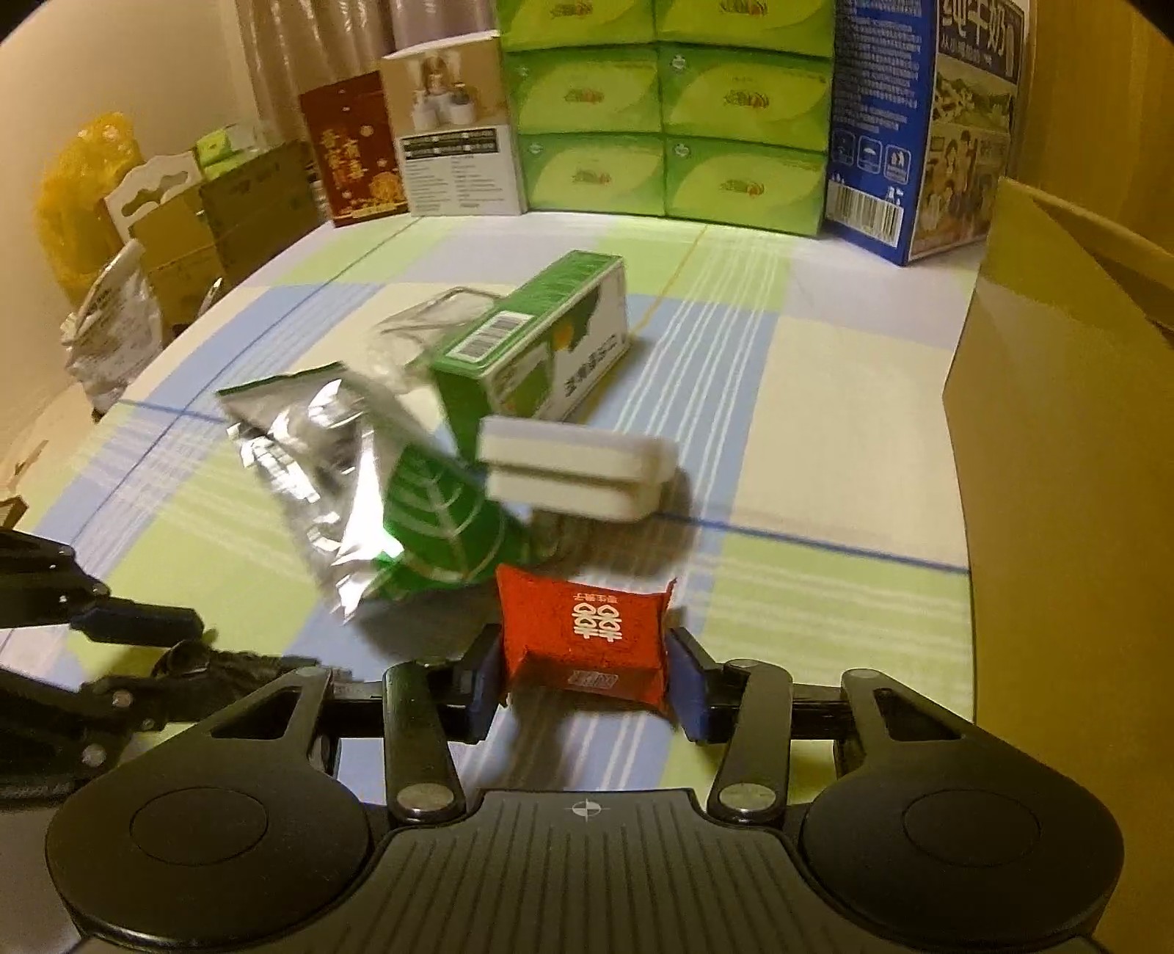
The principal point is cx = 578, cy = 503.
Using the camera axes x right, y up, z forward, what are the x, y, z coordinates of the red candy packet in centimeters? (0.0, -3.2, 13.3)
